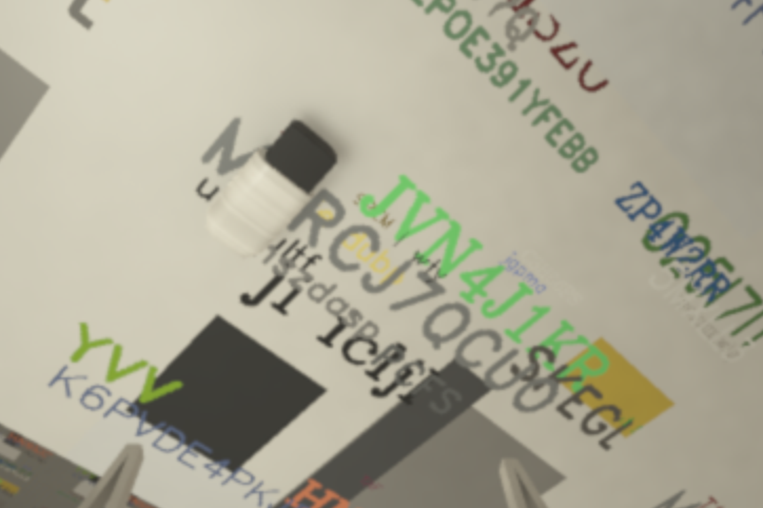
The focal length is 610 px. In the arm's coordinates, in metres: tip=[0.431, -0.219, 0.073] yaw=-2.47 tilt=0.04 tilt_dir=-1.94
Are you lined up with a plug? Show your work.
Plug: pixel (270, 190)
Where the gripper would land: (322, 230)
Offset right in the picture ≈ -0.021 m
Offset up in the picture ≈ 0.023 m
Picture right, in the arm's axes = (cos(yaw), sin(yaw)) = (cos(-2.47), sin(-2.47)) = (-0.783, -0.622)
Picture up, in the arm's axes = (-sin(yaw), cos(yaw)) = (0.622, -0.783)
Move = offset right * picture right + offset up * picture up = -0.021 * (-0.783, -0.622) + 0.023 * (0.622, -0.783) = (0.031, -0.005) m
New position = tip + move = (0.431, -0.219) + (0.031, -0.005) = (0.462, -0.224) m
Distance to move = sqrt(0.031^2 + (-0.005)^2) = 0.031 m
Lined up (within 0.02 m)? 0.031 >= 0.02, so no
